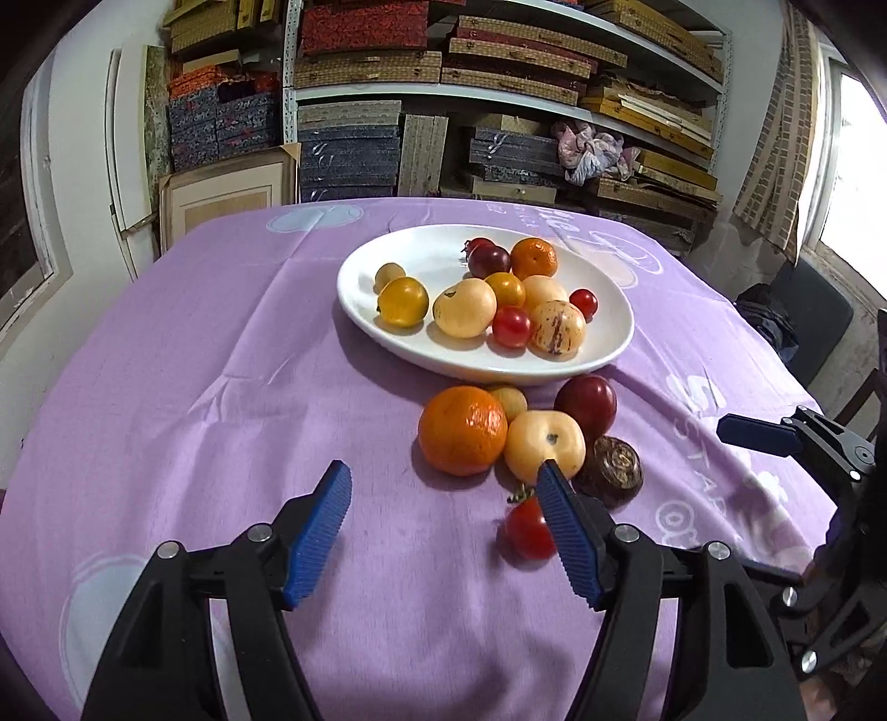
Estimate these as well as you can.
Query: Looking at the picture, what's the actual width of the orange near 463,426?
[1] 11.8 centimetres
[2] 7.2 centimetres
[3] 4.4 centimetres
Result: 3
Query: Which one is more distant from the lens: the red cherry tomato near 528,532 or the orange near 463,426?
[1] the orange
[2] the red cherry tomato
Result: 1
